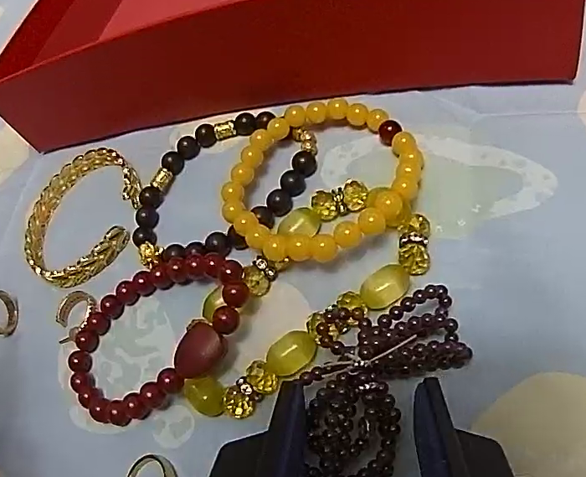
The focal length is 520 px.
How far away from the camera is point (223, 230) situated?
17.2 centimetres

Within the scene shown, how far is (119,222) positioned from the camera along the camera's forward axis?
194mm

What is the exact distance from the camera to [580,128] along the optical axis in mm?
146

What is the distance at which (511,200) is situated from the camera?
0.467 ft

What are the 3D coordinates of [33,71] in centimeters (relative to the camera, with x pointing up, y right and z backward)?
(6.8, -10.7, -18.6)

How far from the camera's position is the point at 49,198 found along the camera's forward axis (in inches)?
8.48

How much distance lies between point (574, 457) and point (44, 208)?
22.0cm

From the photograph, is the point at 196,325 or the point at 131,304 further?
the point at 131,304

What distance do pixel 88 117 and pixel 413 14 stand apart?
0.462ft

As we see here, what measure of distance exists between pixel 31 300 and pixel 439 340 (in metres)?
0.158

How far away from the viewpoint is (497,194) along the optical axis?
5.71 inches

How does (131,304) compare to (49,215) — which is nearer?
(131,304)

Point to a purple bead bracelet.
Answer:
(372, 379)

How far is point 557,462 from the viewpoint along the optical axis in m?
0.104

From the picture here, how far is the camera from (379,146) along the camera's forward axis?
0.169 meters

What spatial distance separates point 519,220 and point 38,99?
0.194m

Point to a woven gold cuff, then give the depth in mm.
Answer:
(74, 232), 200 mm

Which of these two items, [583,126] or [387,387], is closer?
[387,387]

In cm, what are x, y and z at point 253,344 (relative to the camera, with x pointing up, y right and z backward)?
(-3.1, -1.2, -14.8)
